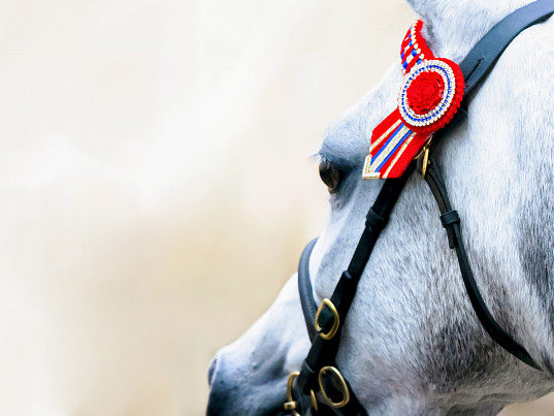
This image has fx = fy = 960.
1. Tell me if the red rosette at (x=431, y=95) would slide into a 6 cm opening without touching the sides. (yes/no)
no
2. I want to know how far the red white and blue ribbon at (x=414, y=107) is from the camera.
91.9 cm
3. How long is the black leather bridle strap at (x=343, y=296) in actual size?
27.6 cm
